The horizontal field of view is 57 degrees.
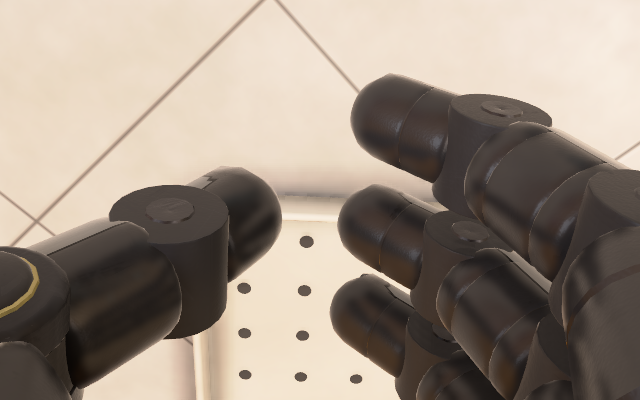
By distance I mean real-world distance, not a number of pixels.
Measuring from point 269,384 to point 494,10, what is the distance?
0.511 metres

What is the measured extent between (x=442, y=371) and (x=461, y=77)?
47.5cm

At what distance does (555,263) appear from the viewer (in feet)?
0.325

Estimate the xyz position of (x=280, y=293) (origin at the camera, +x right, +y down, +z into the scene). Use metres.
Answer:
(-0.046, 0.109, 0.685)

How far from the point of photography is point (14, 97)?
587 millimetres

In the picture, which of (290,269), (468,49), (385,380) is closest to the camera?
(468,49)

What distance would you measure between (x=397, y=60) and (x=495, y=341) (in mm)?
483

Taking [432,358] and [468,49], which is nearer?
[432,358]

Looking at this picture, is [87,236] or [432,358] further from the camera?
[432,358]

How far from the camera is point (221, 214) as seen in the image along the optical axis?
130mm

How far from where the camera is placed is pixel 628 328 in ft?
0.221

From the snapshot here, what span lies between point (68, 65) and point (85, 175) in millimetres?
117

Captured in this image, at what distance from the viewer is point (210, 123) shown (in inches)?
23.55

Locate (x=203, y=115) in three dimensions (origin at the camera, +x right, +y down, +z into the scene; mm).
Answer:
(-118, -85, 594)

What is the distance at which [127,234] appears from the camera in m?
0.118

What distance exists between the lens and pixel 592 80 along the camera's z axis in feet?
1.891

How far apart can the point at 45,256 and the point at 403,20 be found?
0.495m

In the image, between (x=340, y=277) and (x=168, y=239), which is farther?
(x=340, y=277)

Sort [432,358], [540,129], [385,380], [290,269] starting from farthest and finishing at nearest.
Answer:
[385,380]
[290,269]
[432,358]
[540,129]

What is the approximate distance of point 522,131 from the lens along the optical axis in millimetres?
112

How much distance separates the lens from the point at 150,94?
1.919ft

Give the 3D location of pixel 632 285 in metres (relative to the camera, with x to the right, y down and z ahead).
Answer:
(0.039, 0.011, 0.073)

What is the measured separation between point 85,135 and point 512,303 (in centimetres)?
56.9
